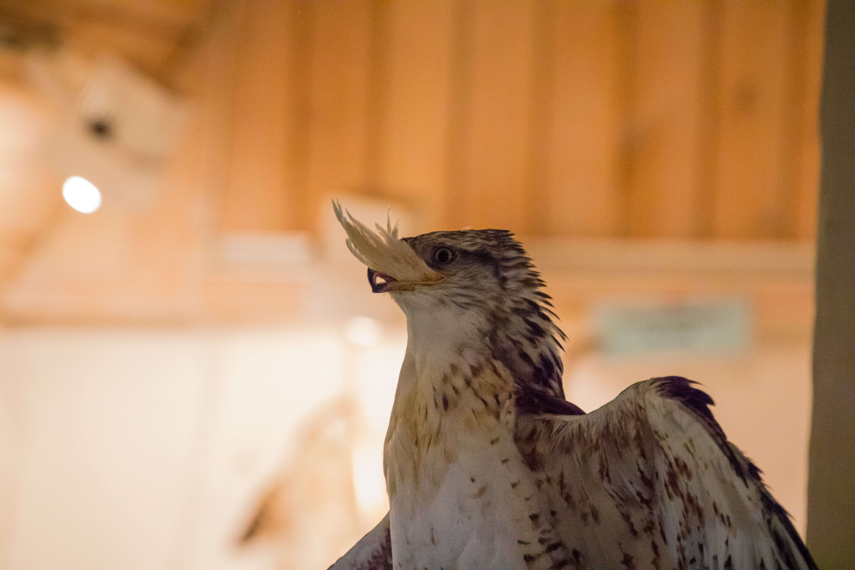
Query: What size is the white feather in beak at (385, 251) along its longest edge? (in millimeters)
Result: 75
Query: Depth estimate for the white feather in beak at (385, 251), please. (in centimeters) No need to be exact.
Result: 45
